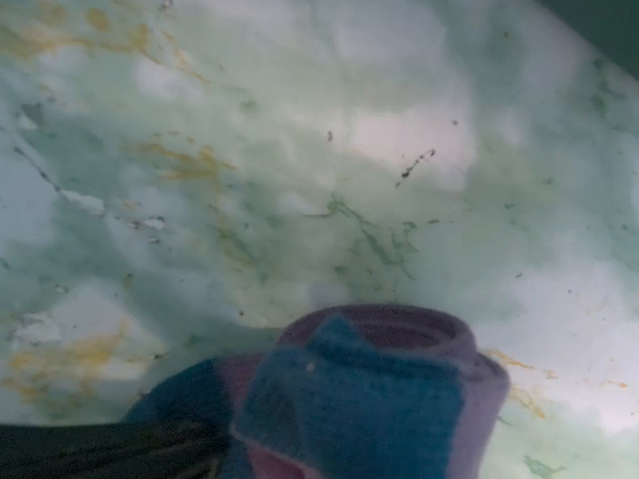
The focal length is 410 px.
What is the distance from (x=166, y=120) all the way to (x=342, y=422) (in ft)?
0.30

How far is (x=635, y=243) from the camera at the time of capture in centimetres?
11.7

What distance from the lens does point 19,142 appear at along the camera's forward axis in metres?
0.12

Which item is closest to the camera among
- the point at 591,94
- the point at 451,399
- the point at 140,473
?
the point at 451,399

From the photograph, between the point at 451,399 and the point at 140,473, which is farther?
the point at 140,473

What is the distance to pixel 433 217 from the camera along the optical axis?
120mm

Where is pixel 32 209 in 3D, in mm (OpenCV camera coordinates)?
(-72, -7, 127)

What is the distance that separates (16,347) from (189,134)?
0.237ft

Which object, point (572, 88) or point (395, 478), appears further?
point (572, 88)

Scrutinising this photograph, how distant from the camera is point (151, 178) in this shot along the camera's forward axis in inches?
4.88

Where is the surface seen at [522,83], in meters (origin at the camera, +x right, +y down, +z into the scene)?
(0.060, -0.043, 0.115)

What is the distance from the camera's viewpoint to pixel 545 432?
0.407 ft

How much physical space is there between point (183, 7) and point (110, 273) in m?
0.07

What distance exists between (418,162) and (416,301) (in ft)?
0.13

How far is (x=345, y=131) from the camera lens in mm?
119

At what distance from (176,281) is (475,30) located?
0.353 ft

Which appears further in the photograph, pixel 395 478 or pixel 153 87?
pixel 153 87

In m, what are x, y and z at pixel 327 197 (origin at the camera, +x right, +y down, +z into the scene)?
(0.004, -0.011, 0.121)

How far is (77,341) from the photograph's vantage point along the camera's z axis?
0.13 metres

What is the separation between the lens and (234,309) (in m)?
0.13

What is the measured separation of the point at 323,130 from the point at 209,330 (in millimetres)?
63

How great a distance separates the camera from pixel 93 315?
0.422ft

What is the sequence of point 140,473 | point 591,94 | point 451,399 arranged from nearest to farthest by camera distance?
point 451,399
point 140,473
point 591,94
